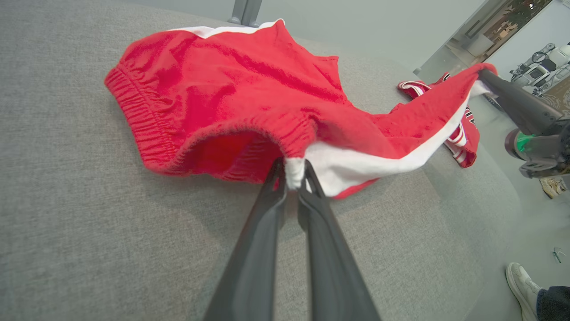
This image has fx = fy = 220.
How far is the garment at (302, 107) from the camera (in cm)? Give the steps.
Real size ≈ 30.2 cm
Opposite edges: (105, 81), (456, 128)
Apparent size = √((456 - 105)² + (128 - 81)²) = 354 px
Depth = focal length × real size / apparent size = 220 × 30.2 / 354 = 18.8 cm
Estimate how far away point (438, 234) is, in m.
0.238
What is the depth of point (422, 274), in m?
0.200
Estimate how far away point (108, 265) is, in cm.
10.9
